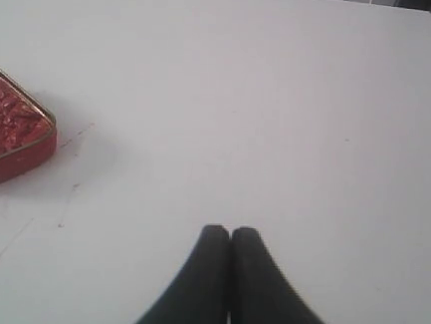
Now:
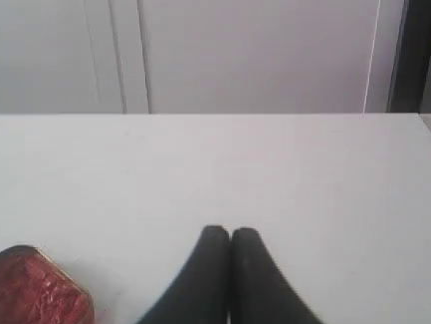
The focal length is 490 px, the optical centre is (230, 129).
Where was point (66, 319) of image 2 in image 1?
[23, 140]
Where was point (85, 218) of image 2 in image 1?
[55, 55]
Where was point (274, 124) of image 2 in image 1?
[275, 0]
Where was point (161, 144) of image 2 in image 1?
[149, 1]
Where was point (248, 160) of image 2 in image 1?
[244, 28]
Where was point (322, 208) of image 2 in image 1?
[319, 81]
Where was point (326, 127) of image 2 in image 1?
[332, 10]
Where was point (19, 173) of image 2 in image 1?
out of view
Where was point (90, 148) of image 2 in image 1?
out of view
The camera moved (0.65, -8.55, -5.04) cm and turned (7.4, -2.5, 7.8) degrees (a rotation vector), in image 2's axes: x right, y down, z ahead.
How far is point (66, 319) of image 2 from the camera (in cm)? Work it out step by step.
Match in image 1: (23, 140)
Lens distortion: small
Without the rotation = (23, 140) rotated by (-7.4, 2.5, -7.8) degrees = (53, 230)
Disparity in y = 230 - 319 = -89 px
Pixels from centre = 230 - 129 = 101 px
Depth = (focal length × move down - pixels from centre × move ahead) / disparity = (490 × (-8.55) - 101 × (-5.04)) / (-89) = (-4189.5 - (-509.04)) / (-89) = -3680.46 / (-89) = 41.4 cm
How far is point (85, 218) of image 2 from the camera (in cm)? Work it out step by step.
Match in image 1: (55, 55)
Lens distortion: small
Without the rotation = (55, 55) rotated by (-7.4, 2.5, -7.8) degrees = (76, 142)
Disparity in y = 142 - 218 = -76 px
Pixels from centre = 142 - 129 = 13 px
Depth = (focal length × move down - pixels from centre × move ahead) / disparity = (490 × (-8.55) - 13 × (-5.04)) / (-76) = (-4189.5 - (-65.52)) / (-76) = -4123.98 / (-76) = 54.3 cm
